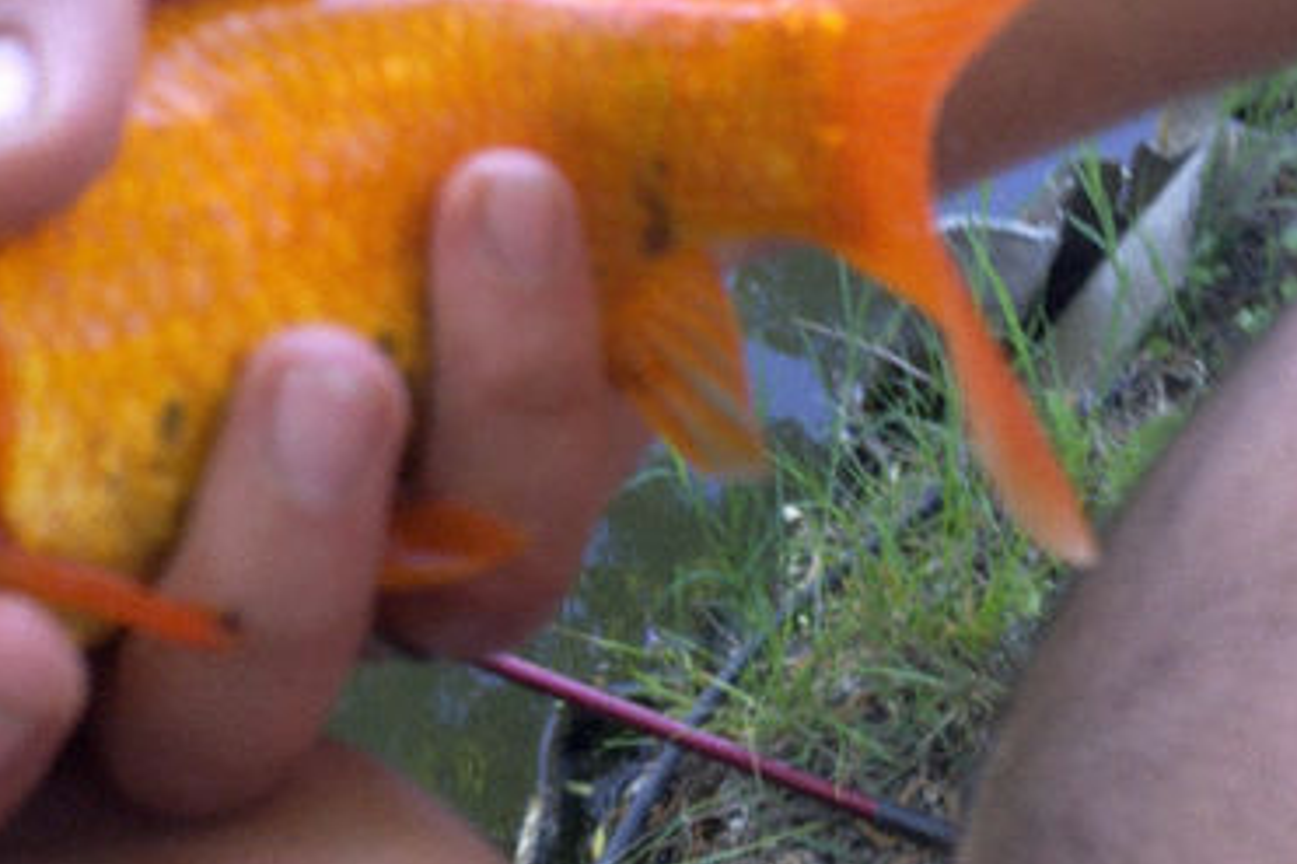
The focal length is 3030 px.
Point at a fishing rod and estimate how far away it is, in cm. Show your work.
Pixel: (718, 750)
Endpoints: (473, 659), (952, 841)
Apparent span = sqrt((952 - 473)^2 + (841 - 659)^2) = 512 px
Actual span ≈ 11.0 cm
Distance from the camera = focal length * actual span / apparent span = 3030 * 11.0 / 512 = 65.1 cm
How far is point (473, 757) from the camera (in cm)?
74.8
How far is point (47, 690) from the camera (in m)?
0.38
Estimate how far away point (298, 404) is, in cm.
39.5
